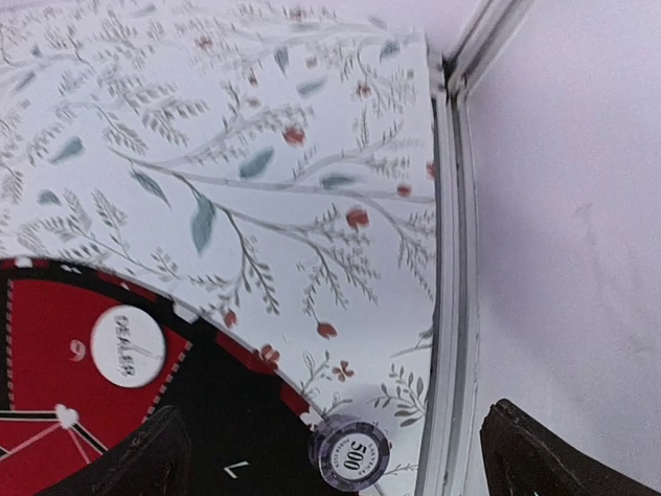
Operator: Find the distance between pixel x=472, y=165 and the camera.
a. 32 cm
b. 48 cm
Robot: a
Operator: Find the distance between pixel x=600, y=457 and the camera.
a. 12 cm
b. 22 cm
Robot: a
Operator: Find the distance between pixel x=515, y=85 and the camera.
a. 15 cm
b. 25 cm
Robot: b
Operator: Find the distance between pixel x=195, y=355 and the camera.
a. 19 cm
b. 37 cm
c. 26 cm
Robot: a
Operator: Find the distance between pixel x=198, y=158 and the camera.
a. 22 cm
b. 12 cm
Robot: a
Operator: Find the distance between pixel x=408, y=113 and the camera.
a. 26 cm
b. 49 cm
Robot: a
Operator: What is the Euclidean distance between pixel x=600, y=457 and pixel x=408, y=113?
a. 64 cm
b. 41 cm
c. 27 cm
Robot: c
